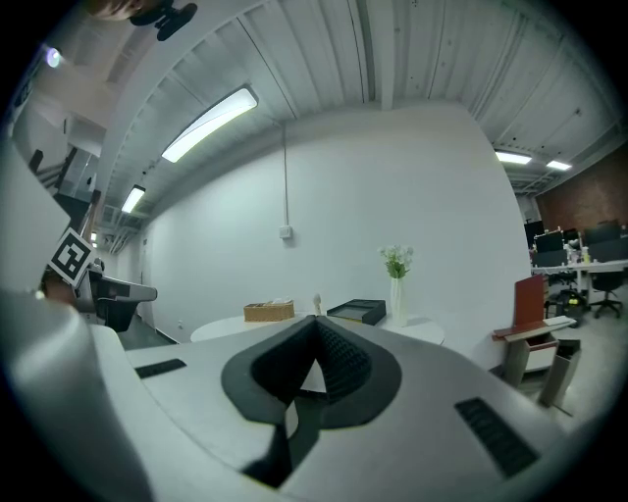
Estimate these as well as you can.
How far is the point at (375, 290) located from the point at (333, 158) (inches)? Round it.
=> Approximately 43 in
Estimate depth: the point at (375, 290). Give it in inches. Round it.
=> Approximately 36 in
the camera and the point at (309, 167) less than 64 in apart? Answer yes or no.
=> Yes
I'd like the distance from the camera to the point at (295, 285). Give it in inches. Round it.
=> Approximately 43 in
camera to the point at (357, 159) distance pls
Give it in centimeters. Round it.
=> Approximately 108 cm
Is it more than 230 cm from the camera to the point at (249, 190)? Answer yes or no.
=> No
